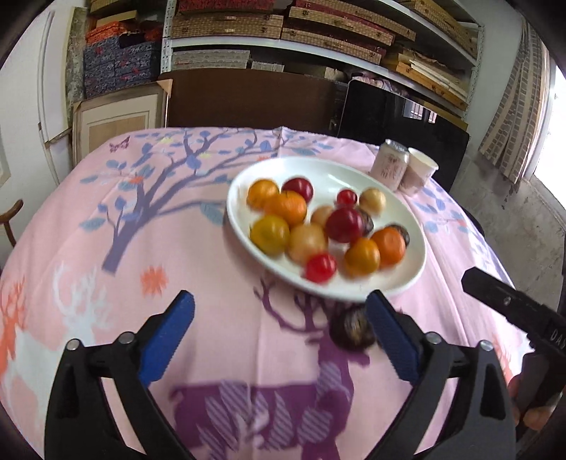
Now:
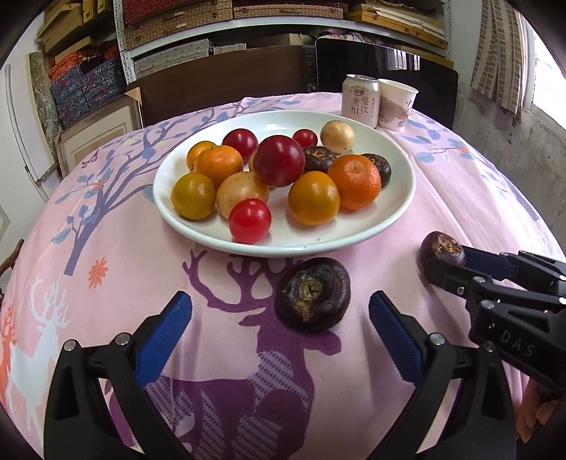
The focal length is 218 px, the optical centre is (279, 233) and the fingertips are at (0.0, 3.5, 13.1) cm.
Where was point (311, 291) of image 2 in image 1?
[360, 325]
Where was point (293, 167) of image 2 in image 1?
[357, 234]
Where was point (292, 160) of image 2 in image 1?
[358, 229]
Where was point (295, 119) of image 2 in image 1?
[339, 174]
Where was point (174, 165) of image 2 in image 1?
[237, 192]
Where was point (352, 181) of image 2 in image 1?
[388, 249]
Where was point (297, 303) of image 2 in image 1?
[352, 333]
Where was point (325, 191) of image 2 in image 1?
[373, 255]
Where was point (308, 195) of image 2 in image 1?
[362, 256]
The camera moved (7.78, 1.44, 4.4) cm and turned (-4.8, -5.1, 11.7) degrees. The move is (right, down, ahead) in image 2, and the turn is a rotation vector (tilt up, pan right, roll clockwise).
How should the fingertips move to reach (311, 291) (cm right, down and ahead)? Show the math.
Same point in image 1: (360, 325)
Lens distortion: too large to triangulate
Estimated depth: about 11.8 cm
Right of the camera = (x - centre x) * depth / focal length = (311 - 279) * 11.8 / 218 = 1.7 cm
Down from the camera = (y - centre y) * depth / focal length = (291 - 233) * 11.8 / 218 = 3.1 cm
From the fingertips = (right, down, depth) - fingertips = (1.7, 3.1, 11.8) - (0.0, 3.5, 13.1) = (1.7, -0.4, -1.3) cm
Between the fingers? yes
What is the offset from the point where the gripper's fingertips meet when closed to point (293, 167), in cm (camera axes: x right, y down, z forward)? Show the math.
Same point in image 1: (357, 234)
Lens distortion: small
With the camera's turn undone = (357, 234) rotated by (4.8, 5.1, -11.7) degrees = (377, 197)
Parallax in x = 377 - 293 = 84 px
Pixels from centre = 377 - 279 = 98 px
Depth = (focal length * move right - pixels from centre * move ahead) / parallax = (218 * 7.78 - 98 * 4.4) / 84 = (1696.04 - 431.2) / 84 = 1264.84 / 84 = 15.1 cm
Right of the camera = (x - centre x) * depth / focal length = (293 - 279) * 15.1 / 218 = 1.0 cm
Down from the camera = (y - centre y) * depth / focal length = (167 - 233) * 15.1 / 218 = -4.6 cm
From the fingertips = (right, down, depth) - fingertips = (1.0, -4.6, 15.1) - (0.0, 3.5, 13.1) = (1.0, -8.1, 2.0) cm
Between the fingers? no
